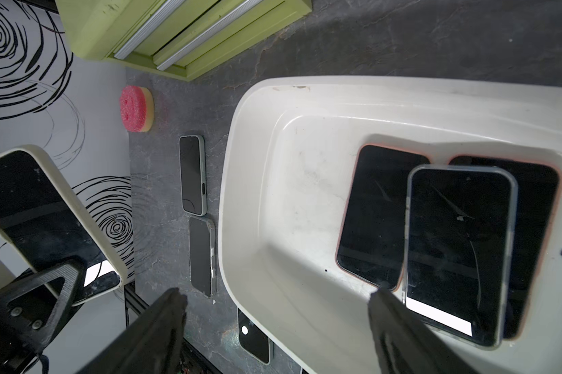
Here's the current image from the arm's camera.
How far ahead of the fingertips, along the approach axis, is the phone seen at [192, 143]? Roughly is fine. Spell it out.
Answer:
thirty-six centimetres
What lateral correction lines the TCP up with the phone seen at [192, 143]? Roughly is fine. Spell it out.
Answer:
seventeen centimetres left
